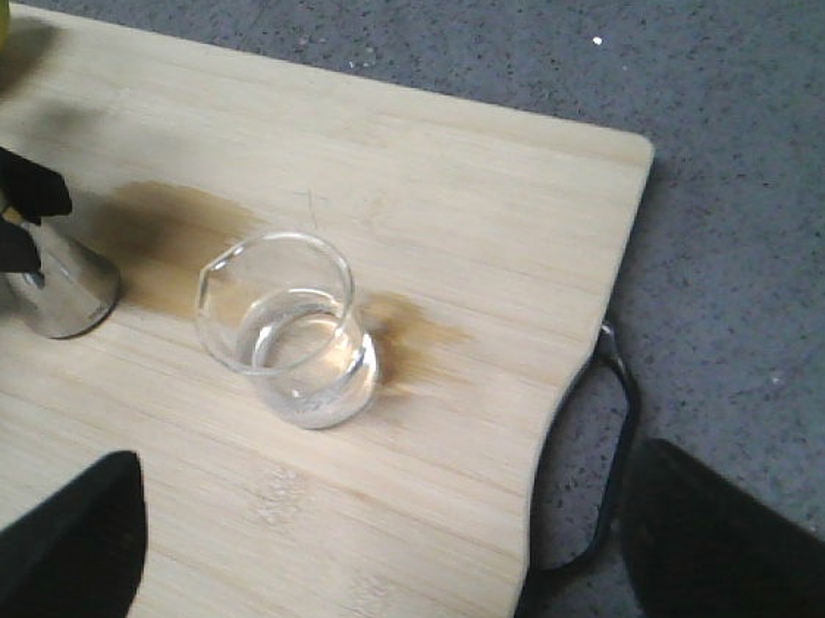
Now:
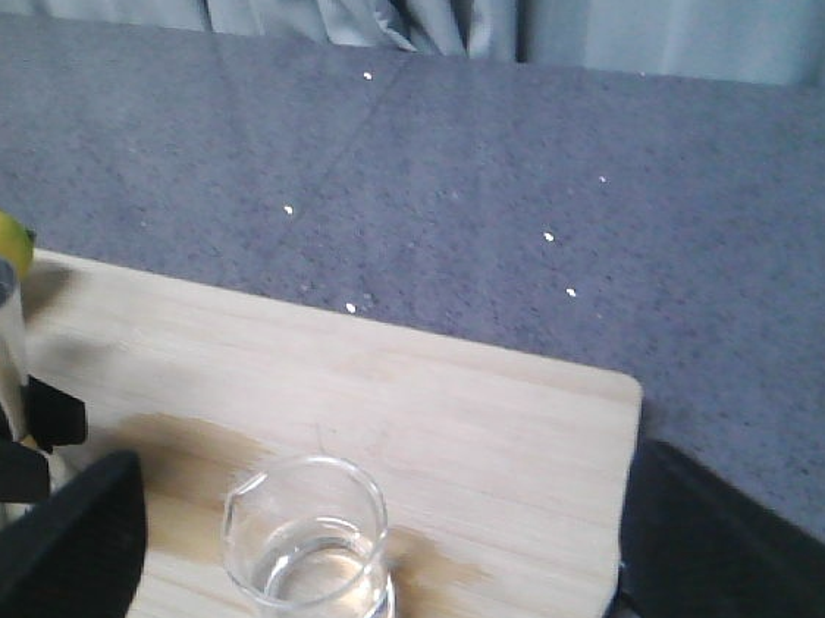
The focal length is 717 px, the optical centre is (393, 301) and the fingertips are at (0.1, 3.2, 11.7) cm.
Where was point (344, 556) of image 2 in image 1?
[328, 321]
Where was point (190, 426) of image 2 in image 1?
[184, 195]
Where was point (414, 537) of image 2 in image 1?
[401, 303]
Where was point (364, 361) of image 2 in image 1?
[360, 126]
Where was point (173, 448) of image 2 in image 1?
[169, 217]
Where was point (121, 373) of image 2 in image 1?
[112, 140]
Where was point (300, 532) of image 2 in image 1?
[281, 301]
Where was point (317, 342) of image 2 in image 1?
[312, 105]
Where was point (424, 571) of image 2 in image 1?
[409, 334]
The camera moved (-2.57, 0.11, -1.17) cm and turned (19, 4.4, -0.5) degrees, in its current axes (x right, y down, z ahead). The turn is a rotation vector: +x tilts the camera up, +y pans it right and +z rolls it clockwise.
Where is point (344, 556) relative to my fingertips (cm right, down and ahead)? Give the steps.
Same point in image 1: (328, 321)
Lens distortion: small
Corrected for the turn = (328, 321) rotated by (-19, -4.4, 0.5) degrees = (264, 571)
Disparity in x = 264 - 344 = -80 px
Pixels from centre = 264 - 393 = -129 px
Depth = (focal length · move right - pixels from centre · move ahead) / disparity = (717 · (-2.57) - (-129) · (-1.17)) / (-80) = (-1842.69 - 150.93) / (-80) = -1993.62 / (-80) = 24.9 cm
Right of the camera = (x - centre x) · depth / focal length = (344 - 393) · 24.9 / 717 = -1.7 cm
Down from the camera = (y - centre y) · depth / focal length = (556 - 301) · 24.9 / 717 = 8.9 cm
From the fingertips = (right, down, depth) - fingertips = (-1.7, 8.9, 24.9) - (0.1, 3.2, 11.7) = (-1.8, 5.7, 13.2) cm
Would the fingertips close on that exact spot? no
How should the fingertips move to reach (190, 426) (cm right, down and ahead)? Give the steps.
Same point in image 1: (184, 195)
Lens distortion: small
Corrected for the turn = (184, 195) rotated by (-19, -4.4, 0.5) degrees = (121, 433)
Disparity in x = 121 - 190 = -69 px
Pixels from centre = 121 - 393 = -272 px
Depth = (focal length · move right - pixels from centre · move ahead) / disparity = (717 · (-2.57) - (-272) · (-1.17)) / (-69) = (-1842.69 - 318.24) / (-69) = -2160.93 / (-69) = 31.3 cm
Right of the camera = (x - centre x) · depth / focal length = (190 - 393) · 31.3 / 717 = -8.9 cm
Down from the camera = (y - centre y) · depth / focal length = (426 - 301) · 31.3 / 717 = 5.5 cm
From the fingertips = (right, down, depth) - fingertips = (-8.9, 5.5, 31.3) - (0.1, 3.2, 11.7) = (-9.0, 2.3, 19.6) cm
Would the fingertips close on that exact spot? no
